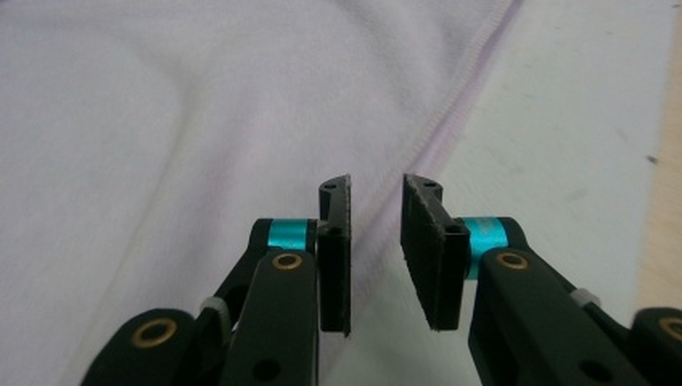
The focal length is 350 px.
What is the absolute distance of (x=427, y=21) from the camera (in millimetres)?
209

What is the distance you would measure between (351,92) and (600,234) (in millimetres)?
122

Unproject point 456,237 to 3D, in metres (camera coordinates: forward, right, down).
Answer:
(0.071, 0.023, 0.009)

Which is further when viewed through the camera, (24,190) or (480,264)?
(24,190)

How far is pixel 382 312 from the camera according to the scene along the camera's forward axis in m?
0.115

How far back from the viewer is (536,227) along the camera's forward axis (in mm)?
128

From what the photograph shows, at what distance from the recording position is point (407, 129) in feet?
0.526

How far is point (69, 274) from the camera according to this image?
0.440ft

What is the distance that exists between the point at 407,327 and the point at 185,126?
141mm

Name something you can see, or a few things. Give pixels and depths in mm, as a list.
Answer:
- towel (201, 121): 177 mm

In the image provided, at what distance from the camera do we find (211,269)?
0.130 meters

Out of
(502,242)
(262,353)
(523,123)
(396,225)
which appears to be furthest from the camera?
(523,123)

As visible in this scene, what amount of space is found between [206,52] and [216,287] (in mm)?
155

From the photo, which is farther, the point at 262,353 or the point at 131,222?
the point at 131,222

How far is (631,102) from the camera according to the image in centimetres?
15.8

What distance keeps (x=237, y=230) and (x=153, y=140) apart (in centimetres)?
7.4

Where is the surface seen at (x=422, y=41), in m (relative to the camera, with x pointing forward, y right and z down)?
(0.198, 0.046, -0.086)

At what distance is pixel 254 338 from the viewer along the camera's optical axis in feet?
0.170
